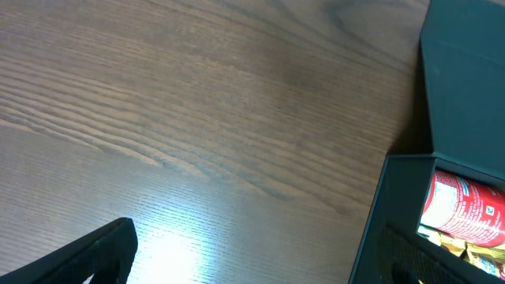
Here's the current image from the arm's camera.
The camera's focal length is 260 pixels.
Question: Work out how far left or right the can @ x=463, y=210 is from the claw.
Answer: 20.8 cm right.

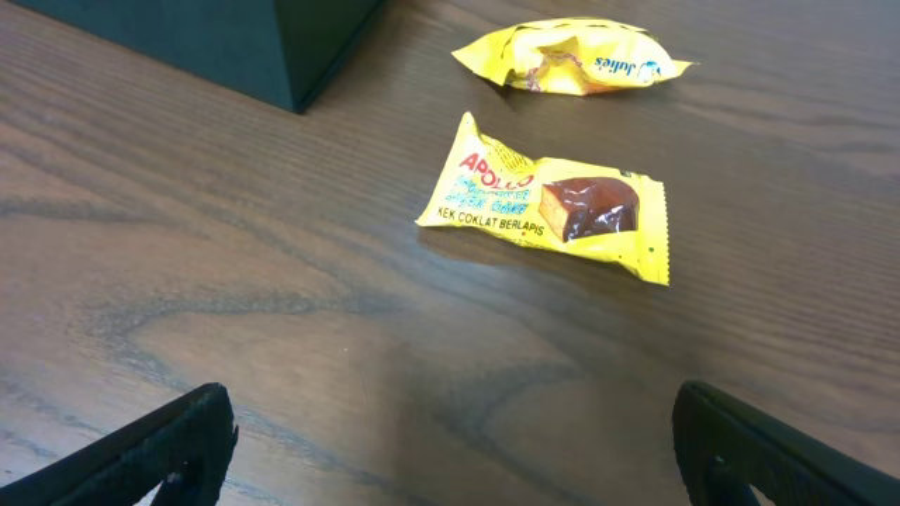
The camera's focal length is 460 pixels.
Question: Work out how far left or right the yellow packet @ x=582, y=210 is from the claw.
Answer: 5.8 cm right.

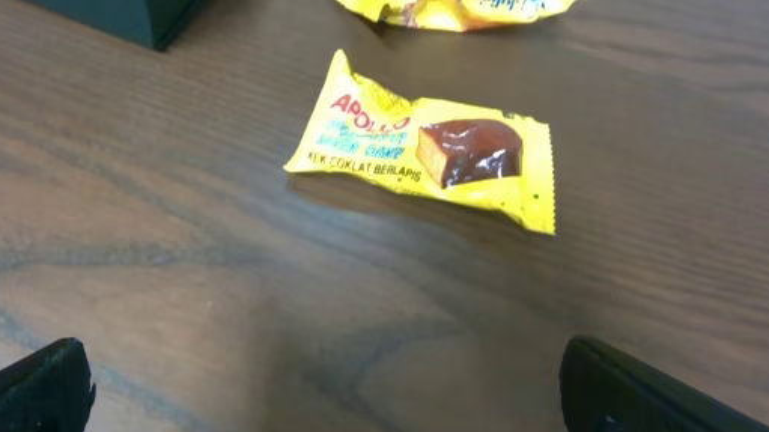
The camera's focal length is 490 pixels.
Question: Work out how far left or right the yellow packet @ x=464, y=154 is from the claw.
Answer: 5.8 cm right.

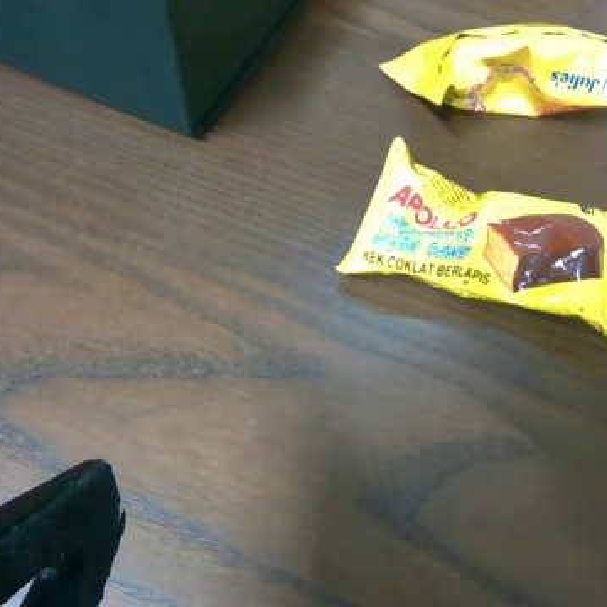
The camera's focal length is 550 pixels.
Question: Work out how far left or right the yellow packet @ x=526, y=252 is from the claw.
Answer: 5.4 cm right.

